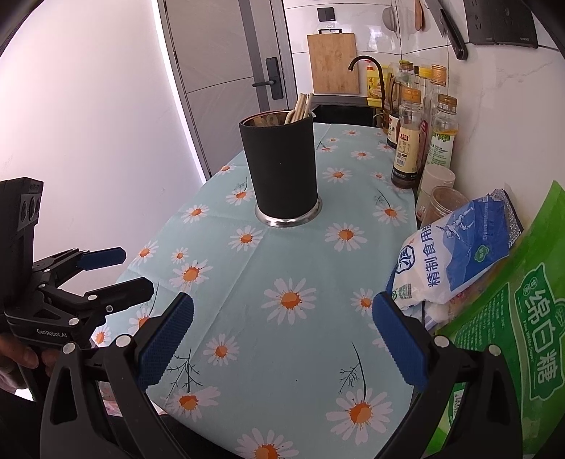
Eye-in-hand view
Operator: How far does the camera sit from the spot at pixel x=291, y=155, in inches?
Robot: 11.4 in
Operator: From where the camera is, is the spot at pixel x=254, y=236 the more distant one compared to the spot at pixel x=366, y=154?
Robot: no
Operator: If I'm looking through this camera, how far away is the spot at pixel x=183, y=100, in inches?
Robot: 54.7 in
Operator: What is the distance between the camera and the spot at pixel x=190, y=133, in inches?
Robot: 62.8 in
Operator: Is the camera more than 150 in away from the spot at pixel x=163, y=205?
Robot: no
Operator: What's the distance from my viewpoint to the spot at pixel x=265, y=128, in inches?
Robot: 10.3 in
